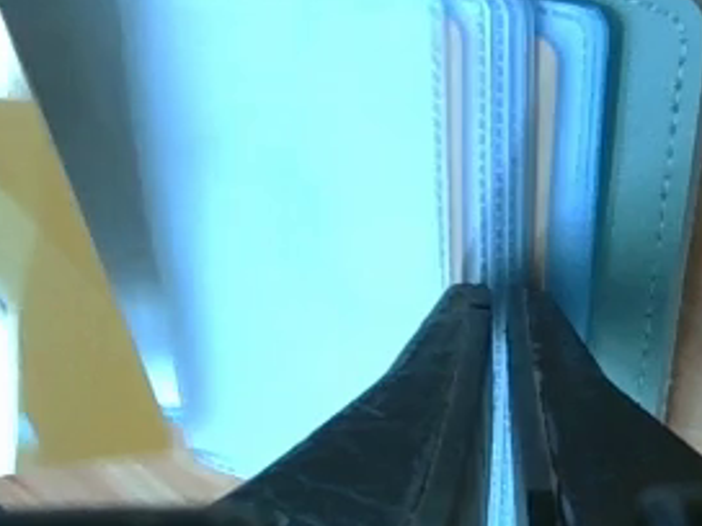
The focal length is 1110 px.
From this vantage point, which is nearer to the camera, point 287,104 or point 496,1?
point 496,1

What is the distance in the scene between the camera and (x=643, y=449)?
88 mm

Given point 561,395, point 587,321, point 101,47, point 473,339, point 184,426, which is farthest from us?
point 184,426

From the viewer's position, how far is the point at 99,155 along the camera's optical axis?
0.180m

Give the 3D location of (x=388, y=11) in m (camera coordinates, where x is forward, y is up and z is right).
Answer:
(0.136, 0.031, 0.005)

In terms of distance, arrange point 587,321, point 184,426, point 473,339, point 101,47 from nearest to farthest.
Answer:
point 473,339, point 587,321, point 101,47, point 184,426

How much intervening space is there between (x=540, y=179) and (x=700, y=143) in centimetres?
2.1

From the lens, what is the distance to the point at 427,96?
0.457 feet

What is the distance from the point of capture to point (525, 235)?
0.143m

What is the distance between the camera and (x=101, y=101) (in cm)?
17.5

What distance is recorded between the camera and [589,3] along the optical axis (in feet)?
0.416

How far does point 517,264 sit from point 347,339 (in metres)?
0.035

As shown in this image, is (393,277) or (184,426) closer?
(393,277)

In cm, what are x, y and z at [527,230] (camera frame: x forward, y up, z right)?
(14.3, 0.4, 2.3)

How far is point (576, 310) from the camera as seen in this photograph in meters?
0.145

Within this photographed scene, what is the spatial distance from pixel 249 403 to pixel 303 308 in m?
0.028

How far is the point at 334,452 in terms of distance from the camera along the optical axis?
9.1cm

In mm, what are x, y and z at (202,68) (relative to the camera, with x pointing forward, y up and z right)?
(160, 28, -20)

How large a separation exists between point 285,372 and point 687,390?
0.066m

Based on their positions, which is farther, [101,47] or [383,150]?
[101,47]

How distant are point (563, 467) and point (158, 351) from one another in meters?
0.125

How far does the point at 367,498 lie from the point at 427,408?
0.021 m

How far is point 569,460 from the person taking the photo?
0.284 feet
